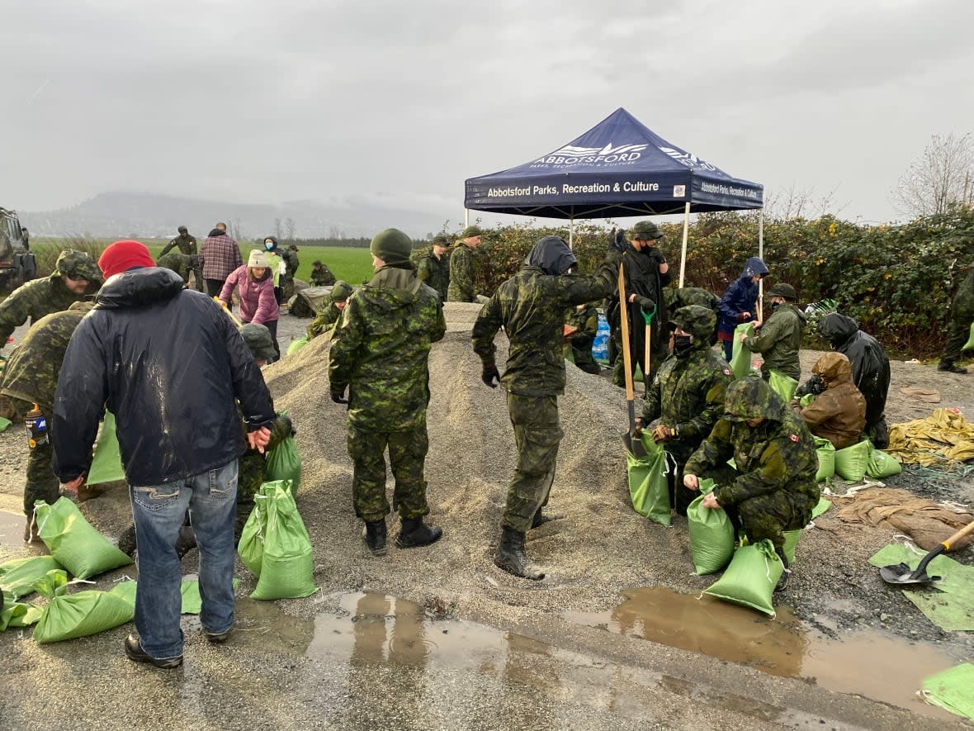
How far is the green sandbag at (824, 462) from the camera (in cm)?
533.2
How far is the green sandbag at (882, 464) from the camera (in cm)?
553.9
